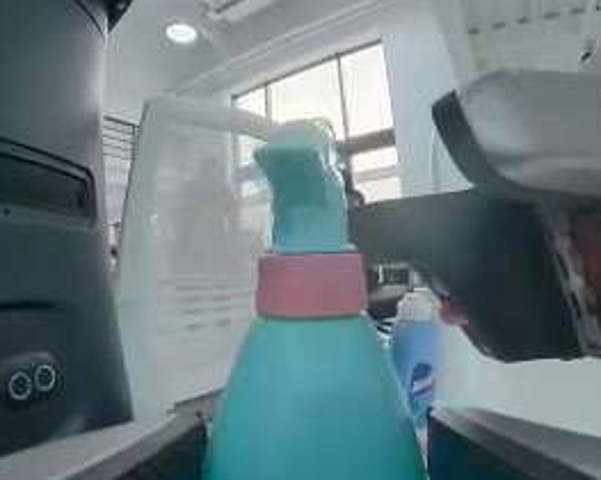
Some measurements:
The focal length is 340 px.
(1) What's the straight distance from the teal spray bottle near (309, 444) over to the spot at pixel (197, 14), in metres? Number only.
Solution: 6.39
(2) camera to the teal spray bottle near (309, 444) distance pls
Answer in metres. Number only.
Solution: 0.07
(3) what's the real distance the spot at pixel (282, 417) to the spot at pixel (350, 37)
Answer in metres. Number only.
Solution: 6.05
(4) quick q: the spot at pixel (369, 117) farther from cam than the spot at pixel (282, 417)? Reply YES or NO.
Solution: YES
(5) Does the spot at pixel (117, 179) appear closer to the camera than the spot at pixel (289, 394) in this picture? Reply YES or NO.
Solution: NO
